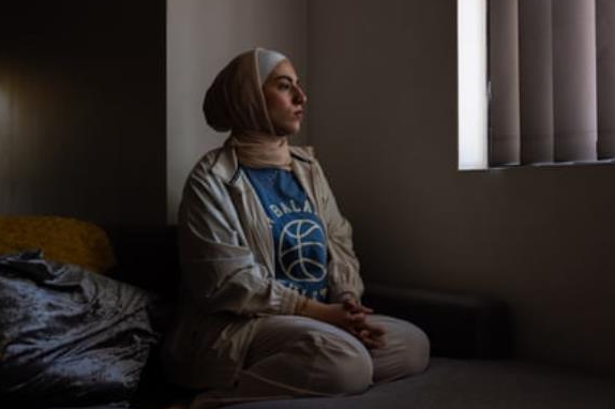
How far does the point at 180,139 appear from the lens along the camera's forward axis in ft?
6.40

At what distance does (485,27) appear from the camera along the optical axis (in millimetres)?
1858

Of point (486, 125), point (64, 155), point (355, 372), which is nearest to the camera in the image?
point (355, 372)

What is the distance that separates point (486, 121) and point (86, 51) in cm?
139

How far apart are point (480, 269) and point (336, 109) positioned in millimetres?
793

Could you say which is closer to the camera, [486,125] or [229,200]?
[229,200]

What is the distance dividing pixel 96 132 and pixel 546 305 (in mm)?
1544

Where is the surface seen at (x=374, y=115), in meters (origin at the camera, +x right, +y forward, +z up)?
(0.22, 2.09, 0.30)

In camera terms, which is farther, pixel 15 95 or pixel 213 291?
pixel 15 95

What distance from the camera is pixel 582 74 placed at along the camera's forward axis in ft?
5.33

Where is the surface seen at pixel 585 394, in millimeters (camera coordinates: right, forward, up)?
(569, 1278, -390)

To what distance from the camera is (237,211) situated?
1.54 metres

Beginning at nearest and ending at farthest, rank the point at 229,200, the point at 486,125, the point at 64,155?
the point at 229,200 < the point at 486,125 < the point at 64,155

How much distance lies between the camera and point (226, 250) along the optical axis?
1436 millimetres

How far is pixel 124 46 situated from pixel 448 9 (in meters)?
1.04

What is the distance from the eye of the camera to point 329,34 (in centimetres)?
226

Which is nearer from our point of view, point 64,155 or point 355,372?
point 355,372

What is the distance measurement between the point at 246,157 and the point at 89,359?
646mm

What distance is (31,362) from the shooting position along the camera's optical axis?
3.82 feet

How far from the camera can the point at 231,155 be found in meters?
1.63

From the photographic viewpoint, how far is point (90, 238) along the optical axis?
1648 millimetres

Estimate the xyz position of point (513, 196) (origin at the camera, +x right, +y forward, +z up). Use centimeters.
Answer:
(56, 171, 2)

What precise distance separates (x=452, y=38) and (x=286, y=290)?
930 mm
